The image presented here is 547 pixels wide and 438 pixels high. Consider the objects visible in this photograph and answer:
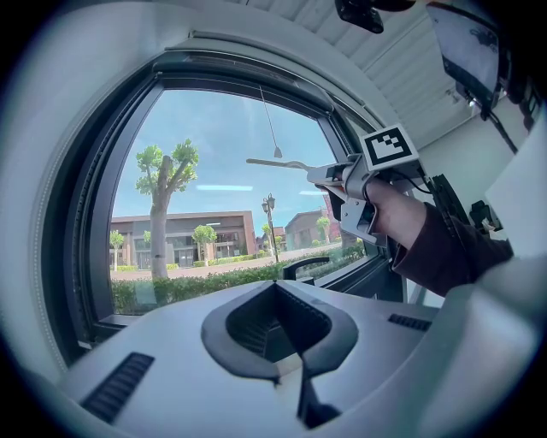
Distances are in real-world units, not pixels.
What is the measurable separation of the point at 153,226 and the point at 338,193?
15.41 inches

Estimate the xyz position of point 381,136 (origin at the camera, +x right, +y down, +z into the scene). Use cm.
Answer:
(14.6, -11.0, 12.4)

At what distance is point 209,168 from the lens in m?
0.32

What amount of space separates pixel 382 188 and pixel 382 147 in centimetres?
5.4

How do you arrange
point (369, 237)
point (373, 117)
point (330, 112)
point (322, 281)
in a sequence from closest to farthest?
1. point (369, 237)
2. point (322, 281)
3. point (330, 112)
4. point (373, 117)

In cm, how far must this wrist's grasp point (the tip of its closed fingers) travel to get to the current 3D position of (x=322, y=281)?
24.0

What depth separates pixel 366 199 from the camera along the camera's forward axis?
5.86 inches

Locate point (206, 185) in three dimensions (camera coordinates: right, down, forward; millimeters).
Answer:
(-176, -87, 313)

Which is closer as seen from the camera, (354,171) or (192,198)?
(354,171)

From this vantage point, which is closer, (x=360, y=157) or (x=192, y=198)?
(x=360, y=157)

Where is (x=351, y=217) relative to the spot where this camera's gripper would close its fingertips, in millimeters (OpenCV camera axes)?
(104, -54, 56)

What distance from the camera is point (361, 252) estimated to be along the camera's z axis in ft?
1.46

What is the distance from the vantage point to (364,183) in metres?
0.14

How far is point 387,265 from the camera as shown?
0.37 metres

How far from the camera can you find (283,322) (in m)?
0.09

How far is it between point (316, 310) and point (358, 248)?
50.4 centimetres

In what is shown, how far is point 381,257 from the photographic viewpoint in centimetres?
38.7

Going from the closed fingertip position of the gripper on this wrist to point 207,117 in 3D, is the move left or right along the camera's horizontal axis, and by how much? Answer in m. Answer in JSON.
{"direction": "left", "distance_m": 0.238}

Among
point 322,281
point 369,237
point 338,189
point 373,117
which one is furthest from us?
point 373,117

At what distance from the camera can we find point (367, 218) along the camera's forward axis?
0.509ft

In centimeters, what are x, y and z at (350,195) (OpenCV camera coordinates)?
(11.1, -3.2, 16.6)

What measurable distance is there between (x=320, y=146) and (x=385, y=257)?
554mm

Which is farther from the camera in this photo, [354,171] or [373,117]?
[373,117]

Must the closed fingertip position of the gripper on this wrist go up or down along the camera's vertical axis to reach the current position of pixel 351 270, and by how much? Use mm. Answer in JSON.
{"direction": "down", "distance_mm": 97}

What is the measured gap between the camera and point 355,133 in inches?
19.96

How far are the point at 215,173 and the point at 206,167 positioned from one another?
0.106 ft
